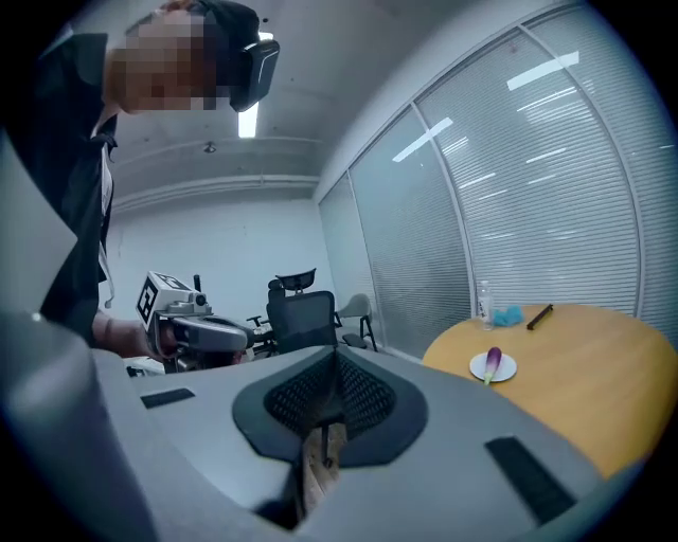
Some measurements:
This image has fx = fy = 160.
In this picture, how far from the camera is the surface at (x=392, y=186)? 138 cm
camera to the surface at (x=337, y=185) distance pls 222 cm
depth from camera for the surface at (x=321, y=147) 237 cm
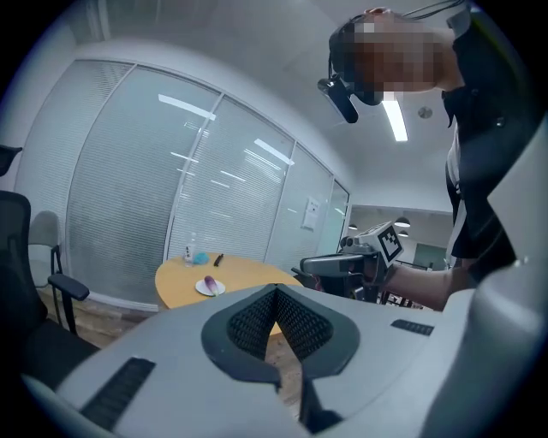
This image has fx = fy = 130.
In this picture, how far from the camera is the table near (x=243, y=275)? 88 cm
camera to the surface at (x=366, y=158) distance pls 251 cm
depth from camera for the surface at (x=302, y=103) 166 cm
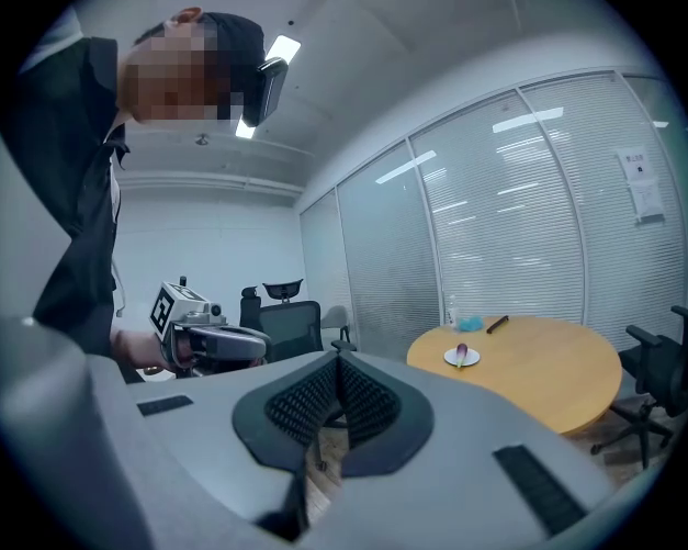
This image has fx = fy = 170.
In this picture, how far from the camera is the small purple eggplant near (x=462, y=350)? 60 cm
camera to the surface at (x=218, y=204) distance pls 226 cm
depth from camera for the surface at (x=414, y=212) 138 cm
